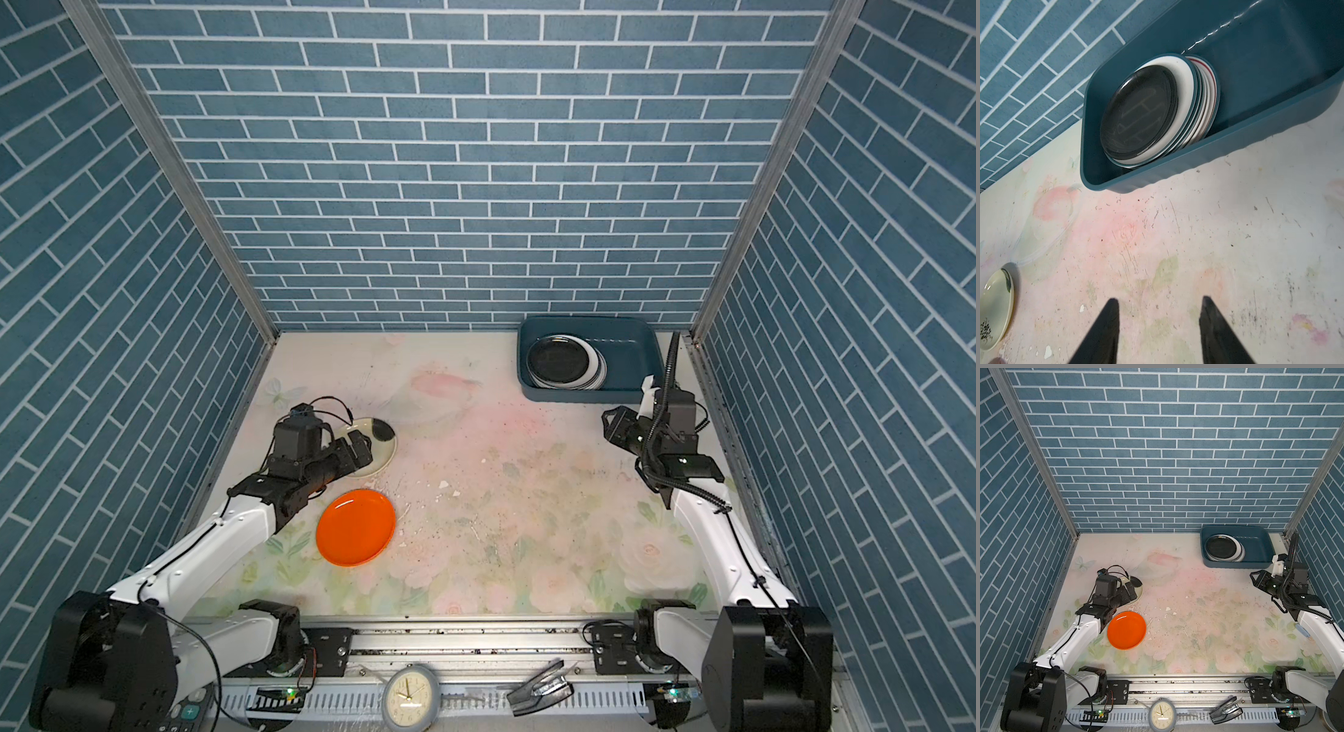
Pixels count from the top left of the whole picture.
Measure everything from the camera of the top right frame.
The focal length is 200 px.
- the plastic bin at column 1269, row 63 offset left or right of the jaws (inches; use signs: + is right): 6.3
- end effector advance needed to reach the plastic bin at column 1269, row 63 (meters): 0.262
